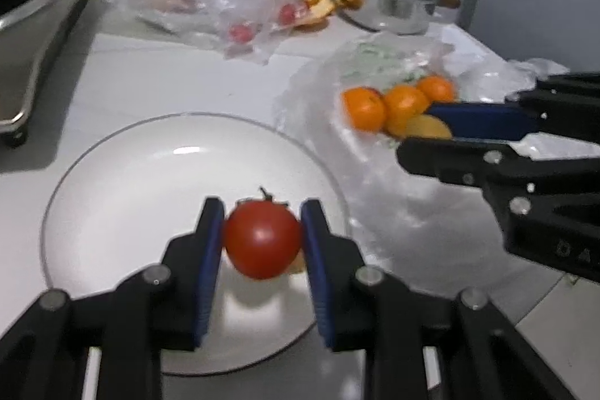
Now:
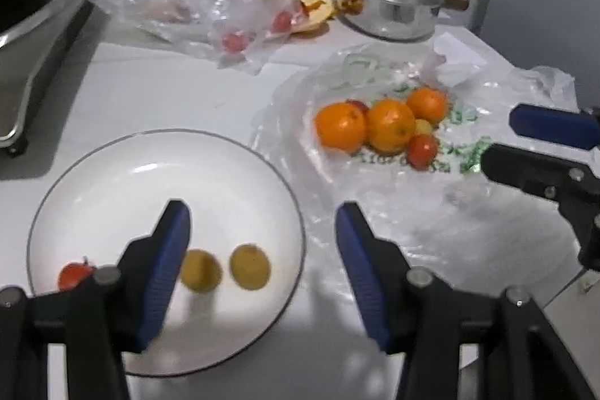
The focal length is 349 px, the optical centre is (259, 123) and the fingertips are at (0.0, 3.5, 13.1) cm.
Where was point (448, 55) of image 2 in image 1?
[455, 44]
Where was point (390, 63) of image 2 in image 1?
[398, 53]
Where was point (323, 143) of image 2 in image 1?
[353, 124]
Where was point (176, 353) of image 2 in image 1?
[214, 353]
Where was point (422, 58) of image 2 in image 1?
[429, 48]
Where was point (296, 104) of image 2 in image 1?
[318, 88]
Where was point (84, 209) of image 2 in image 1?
[101, 199]
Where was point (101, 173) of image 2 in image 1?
[119, 160]
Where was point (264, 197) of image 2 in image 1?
[296, 179]
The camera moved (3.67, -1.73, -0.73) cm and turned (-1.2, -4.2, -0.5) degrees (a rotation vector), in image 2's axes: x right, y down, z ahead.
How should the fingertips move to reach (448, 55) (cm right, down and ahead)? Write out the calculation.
Same point in image 1: (455, 44)
Lens distortion: too large to triangulate
Depth ~ 29.9 cm
Right of the camera ~ 18.3 cm
Down from the camera ~ -6.6 cm
Offset = (right, down, depth) - fingertips = (18.3, -6.6, 29.9) - (0.0, 3.5, 13.1) = (18.3, -10.1, 16.8) cm
Between the fingers? no
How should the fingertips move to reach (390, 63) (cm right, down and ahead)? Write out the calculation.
Same point in image 1: (398, 53)
Lens distortion: too large to triangulate
Depth ~ 30.9 cm
Right of the camera ~ 12.4 cm
Down from the camera ~ -5.6 cm
Offset = (right, down, depth) - fingertips = (12.4, -5.6, 30.9) - (0.0, 3.5, 13.1) = (12.4, -9.1, 17.8) cm
Between the fingers? no
